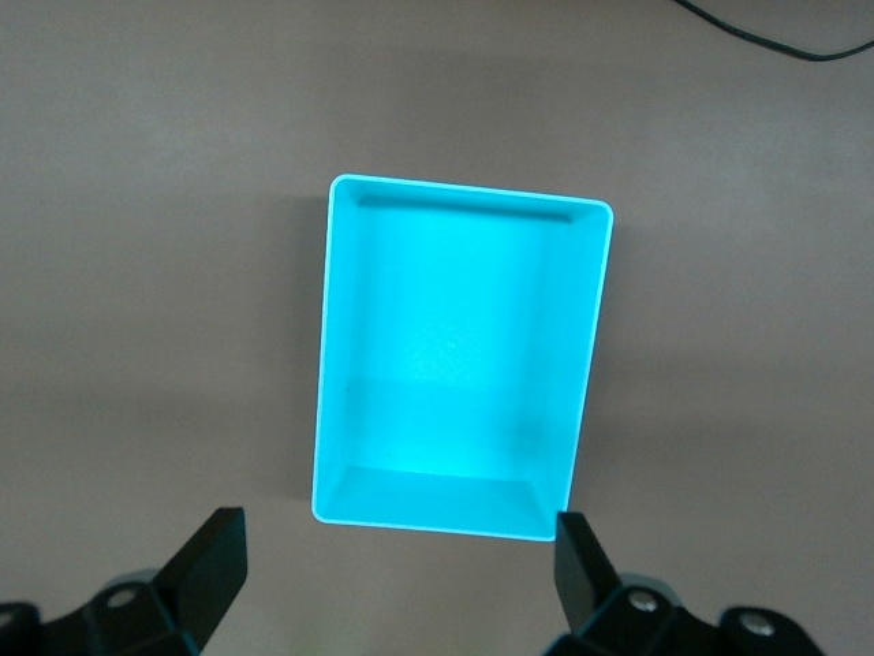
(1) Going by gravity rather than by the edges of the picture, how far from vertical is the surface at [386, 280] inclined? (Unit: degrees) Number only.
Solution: 89
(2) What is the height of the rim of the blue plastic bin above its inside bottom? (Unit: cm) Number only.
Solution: 9.4
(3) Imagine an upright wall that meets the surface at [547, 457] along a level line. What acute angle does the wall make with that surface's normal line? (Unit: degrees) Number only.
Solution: 85
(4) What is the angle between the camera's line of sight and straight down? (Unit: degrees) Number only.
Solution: 10
